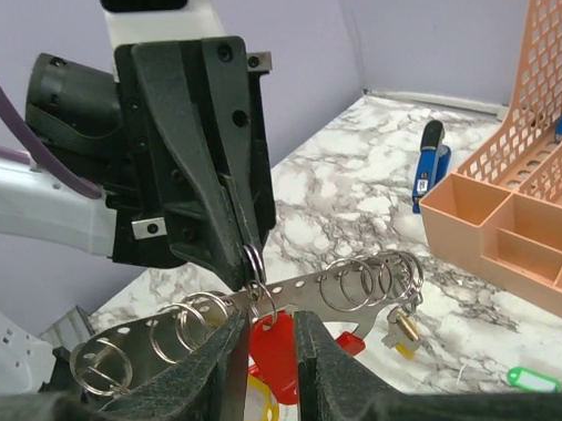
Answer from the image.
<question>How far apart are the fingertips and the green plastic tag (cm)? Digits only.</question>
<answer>37.6</answer>
